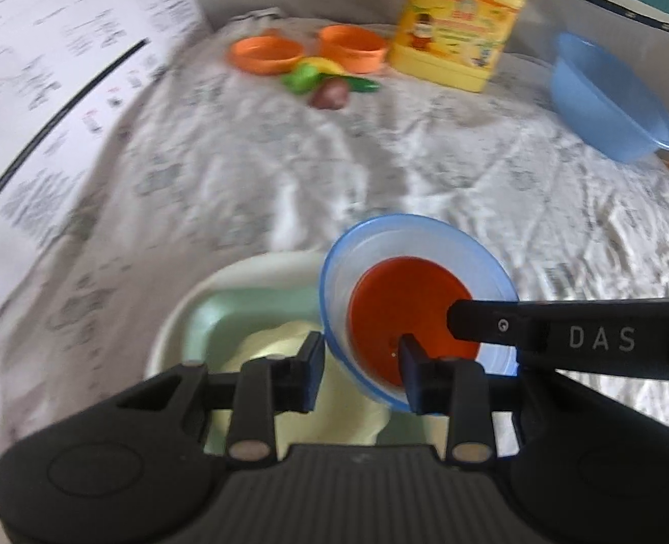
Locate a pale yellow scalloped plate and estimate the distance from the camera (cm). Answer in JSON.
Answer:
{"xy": [273, 341], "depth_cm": 23.4}

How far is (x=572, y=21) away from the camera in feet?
1.56

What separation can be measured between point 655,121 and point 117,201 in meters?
0.81

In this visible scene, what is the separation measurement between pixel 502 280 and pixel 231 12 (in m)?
0.66

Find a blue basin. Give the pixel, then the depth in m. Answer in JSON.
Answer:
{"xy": [605, 101], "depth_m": 0.384}

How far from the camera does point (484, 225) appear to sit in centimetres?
33.4

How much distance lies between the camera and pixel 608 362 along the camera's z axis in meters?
0.07

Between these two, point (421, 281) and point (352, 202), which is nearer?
point (421, 281)

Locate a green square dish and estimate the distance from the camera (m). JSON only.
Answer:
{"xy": [234, 320], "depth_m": 0.244}

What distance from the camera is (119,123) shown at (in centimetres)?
35.8

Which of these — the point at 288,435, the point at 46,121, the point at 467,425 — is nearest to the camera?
the point at 467,425

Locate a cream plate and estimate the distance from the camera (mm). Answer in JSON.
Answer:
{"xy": [234, 280], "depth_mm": 250}

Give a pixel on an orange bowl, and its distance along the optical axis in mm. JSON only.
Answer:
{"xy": [403, 304], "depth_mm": 165}

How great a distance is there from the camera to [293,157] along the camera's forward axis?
0.35 metres

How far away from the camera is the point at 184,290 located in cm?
26.0

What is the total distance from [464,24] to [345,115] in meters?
0.22

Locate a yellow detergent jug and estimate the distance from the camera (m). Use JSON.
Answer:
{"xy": [457, 35], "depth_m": 0.415}

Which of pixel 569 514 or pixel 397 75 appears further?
pixel 397 75

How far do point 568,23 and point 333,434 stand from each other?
0.74 m

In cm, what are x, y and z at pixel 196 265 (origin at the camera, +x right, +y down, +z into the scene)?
(-10.4, -0.4, 27.2)

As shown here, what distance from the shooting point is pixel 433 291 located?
16.9 cm

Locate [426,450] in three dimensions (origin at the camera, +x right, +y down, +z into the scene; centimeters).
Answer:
(1.6, 3.3, 6.2)

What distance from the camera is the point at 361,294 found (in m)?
0.16
